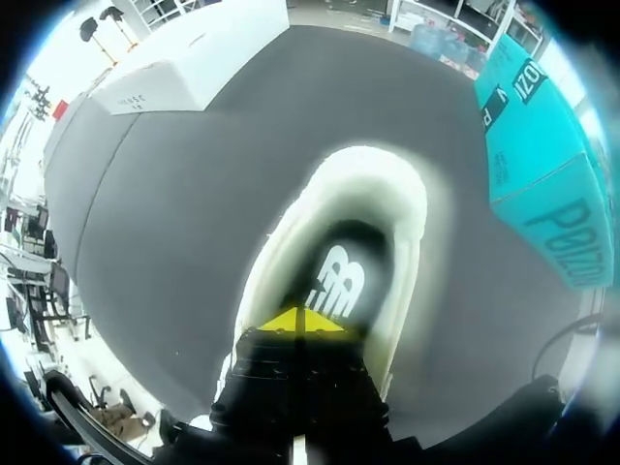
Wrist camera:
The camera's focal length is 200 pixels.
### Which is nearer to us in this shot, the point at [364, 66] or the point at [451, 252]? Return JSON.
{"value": "point at [451, 252]"}

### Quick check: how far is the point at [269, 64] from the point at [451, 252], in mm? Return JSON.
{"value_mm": 347}

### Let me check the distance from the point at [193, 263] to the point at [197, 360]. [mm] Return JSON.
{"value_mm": 105}

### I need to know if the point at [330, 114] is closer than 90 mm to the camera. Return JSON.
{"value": false}

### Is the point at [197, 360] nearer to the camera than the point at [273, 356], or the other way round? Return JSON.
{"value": "point at [273, 356]"}

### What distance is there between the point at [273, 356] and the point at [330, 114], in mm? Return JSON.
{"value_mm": 227}

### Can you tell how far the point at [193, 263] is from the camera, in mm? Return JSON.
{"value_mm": 182}

